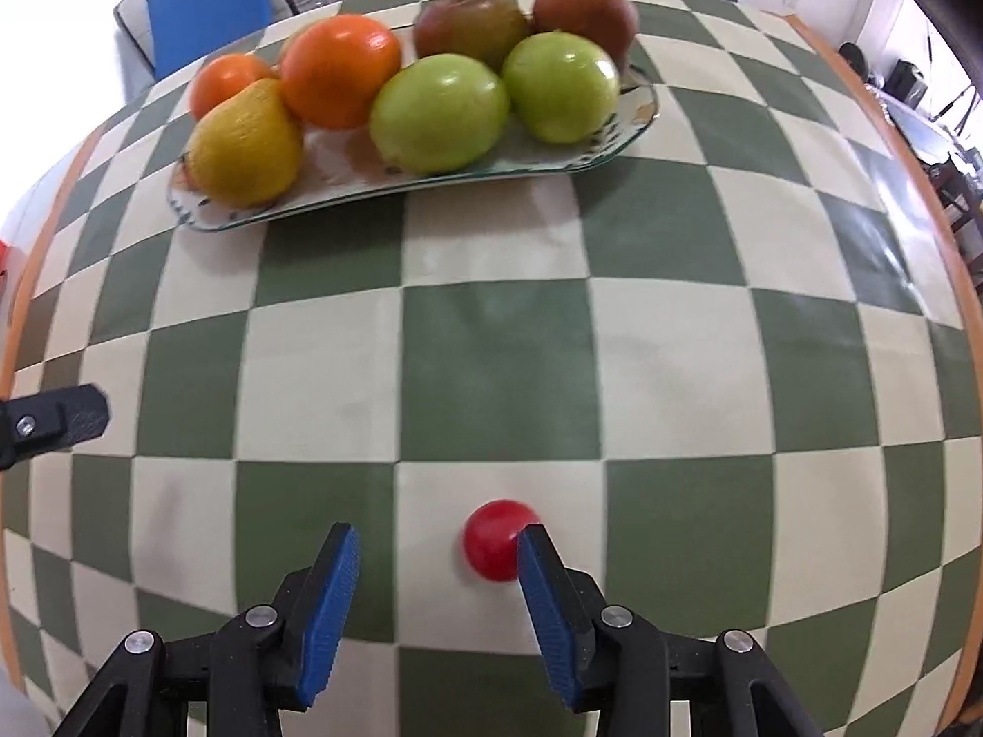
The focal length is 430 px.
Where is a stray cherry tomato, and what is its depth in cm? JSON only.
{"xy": [495, 537], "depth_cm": 13.9}
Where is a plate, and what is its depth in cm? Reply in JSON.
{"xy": [637, 119], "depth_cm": 14.3}
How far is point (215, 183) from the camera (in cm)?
15.5
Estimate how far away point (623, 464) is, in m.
0.15
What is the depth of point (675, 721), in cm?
12.6
